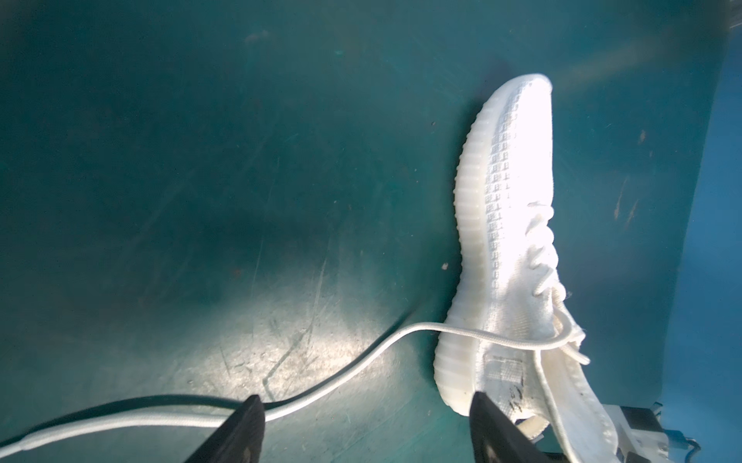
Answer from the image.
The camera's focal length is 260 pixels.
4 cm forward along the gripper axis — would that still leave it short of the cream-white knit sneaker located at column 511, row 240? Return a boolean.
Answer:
true
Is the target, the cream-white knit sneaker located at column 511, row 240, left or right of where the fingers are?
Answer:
right
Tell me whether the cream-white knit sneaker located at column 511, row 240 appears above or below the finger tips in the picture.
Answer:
above
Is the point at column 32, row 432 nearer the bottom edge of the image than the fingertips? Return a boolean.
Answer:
true
